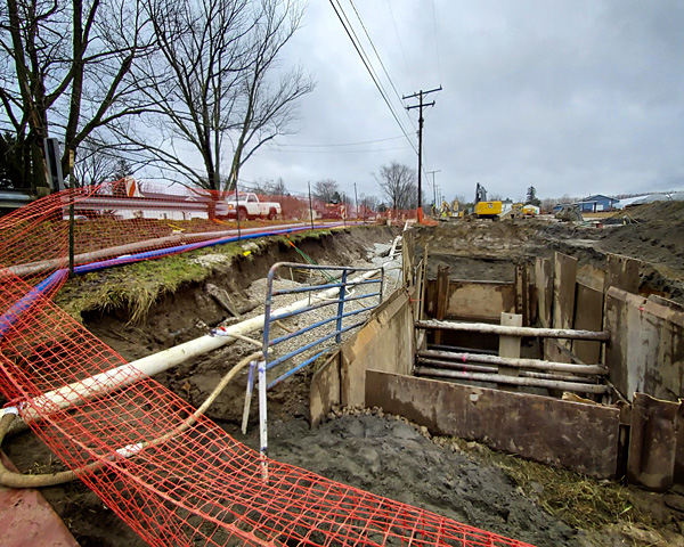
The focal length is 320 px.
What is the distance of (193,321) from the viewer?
16.4ft

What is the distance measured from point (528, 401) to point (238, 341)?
11.5 ft

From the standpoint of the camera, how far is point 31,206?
5.49 metres

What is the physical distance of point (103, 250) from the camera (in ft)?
17.0

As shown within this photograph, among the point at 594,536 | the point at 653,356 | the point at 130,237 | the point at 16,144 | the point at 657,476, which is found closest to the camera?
the point at 594,536

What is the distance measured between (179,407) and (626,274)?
21.8 feet

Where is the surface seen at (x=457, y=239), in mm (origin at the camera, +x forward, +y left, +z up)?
(17281, -6227, 1810)

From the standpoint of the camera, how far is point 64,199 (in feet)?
17.4

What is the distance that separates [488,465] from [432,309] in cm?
747

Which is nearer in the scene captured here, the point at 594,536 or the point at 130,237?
the point at 594,536

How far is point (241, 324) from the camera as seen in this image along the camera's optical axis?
400cm

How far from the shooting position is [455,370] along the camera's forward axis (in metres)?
7.50

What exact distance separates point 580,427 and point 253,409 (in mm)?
3252

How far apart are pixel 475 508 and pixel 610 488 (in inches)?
62.0

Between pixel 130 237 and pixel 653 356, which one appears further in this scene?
pixel 130 237

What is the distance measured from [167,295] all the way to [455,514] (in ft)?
14.5

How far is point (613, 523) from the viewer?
2527 mm

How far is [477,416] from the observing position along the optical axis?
3.57 m

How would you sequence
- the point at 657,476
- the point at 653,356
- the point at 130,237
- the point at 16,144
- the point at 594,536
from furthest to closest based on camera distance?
the point at 16,144, the point at 130,237, the point at 653,356, the point at 657,476, the point at 594,536

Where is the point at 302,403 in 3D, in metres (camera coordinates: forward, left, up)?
(3.36, 0.41, -1.36)

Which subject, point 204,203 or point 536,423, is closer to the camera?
point 536,423

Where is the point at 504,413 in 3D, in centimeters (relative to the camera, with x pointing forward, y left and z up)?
(347, -175, -151)

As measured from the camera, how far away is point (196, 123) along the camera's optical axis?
15227 mm
